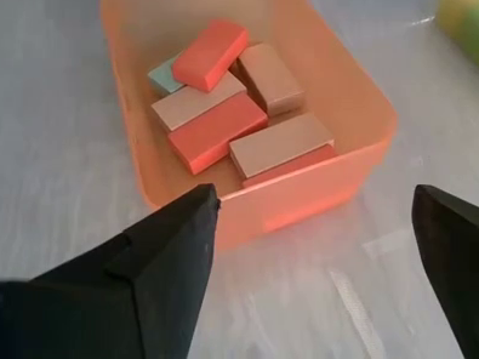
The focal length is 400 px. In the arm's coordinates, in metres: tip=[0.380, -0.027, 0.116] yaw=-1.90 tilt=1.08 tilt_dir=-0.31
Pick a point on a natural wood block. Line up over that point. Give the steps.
Natural wood block: pixel (263, 150)
Spot straight below the gripper: (304, 330)
Offset right in the picture ≈ -0.021 m
Offset up in the picture ≈ 0.096 m
Picture right, in the arm's axes = (cos(yaw), sin(yaw)) = (cos(-1.90), sin(-1.90)) = (-0.323, -0.946)
Picture up, in the arm's axes = (-sin(yaw), cos(yaw)) = (0.946, -0.323)
Move = offset right × picture right + offset up × picture up = -0.021 × (-0.323, -0.946) + 0.096 × (0.946, -0.323) = (0.098, -0.011) m
Goal = tip + move = (0.380, -0.027) + (0.098, -0.011) = (0.478, -0.038) m
Distance to move = √(0.098² + (-0.011)²) = 0.099 m
Already lined up (within 0.02 m)? 0.099 ≥ 0.02, so no
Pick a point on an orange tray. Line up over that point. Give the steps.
Orange tray: pixel (158, 12)
Spot straight below the gripper: (304, 330)
Offset right in the picture ≈ -0.097 m
Offset up in the picture ≈ 0.195 m
Picture right, in the arm's axes = (cos(yaw), sin(yaw)) = (cos(-1.90), sin(-1.90)) = (-0.323, -0.946)
Picture up, in the arm's axes = (-sin(yaw), cos(yaw)) = (0.946, -0.323)
Move = offset right × picture right + offset up × picture up = -0.097 × (-0.323, -0.946) + 0.195 × (0.946, -0.323) = (0.216, 0.029) m
Goal = tip + move = (0.380, -0.027) + (0.216, 0.029) = (0.596, 0.002) m
Distance to move = √(0.216² + 0.029²) = 0.218 m
Already lined up (within 0.02 m)? 0.218 ≥ 0.02, so no
